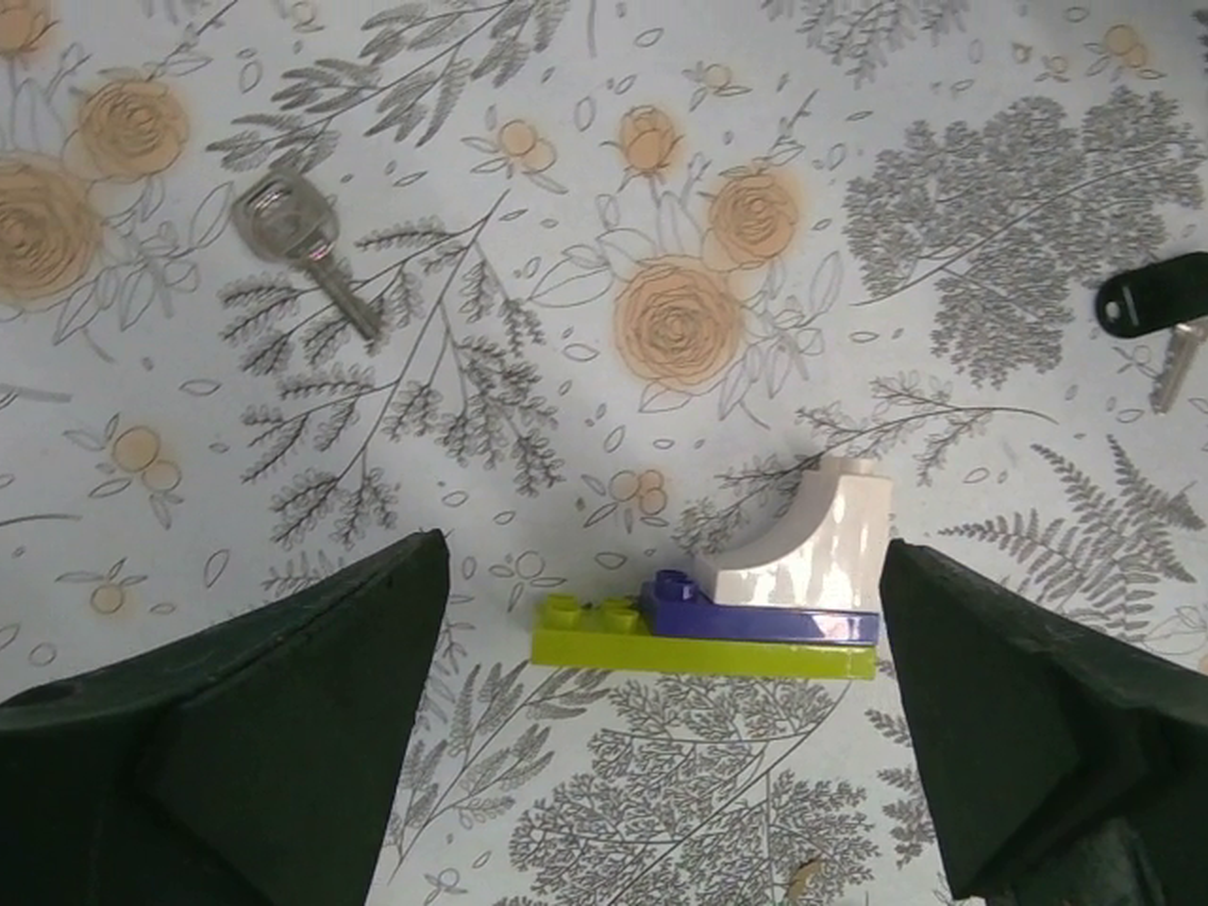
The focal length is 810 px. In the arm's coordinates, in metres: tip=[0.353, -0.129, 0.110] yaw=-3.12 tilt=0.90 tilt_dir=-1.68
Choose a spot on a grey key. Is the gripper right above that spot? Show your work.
Grey key: pixel (287, 225)
Where the gripper would land: (612, 527)
Error right in the picture ≈ -0.092 m
Error up in the picture ≈ 0.087 m
Picture right, in the arm's axes = (cos(yaw), sin(yaw)) = (cos(-3.12), sin(-3.12)) = (-1.000, -0.022)
Picture up, in the arm's axes = (-sin(yaw), cos(yaw)) = (0.022, -1.000)
Move = error right × picture right + error up × picture up = -0.092 × (-1.000, -0.022) + 0.087 × (0.022, -1.000) = (0.094, -0.085) m
New position = tip + move = (0.353, -0.129) + (0.094, -0.085) = (0.447, -0.214) m
Length of the move = √(0.094² + (-0.085)²) = 0.127 m
Lined up (within 0.02 m)? 0.127 ≥ 0.02, so no
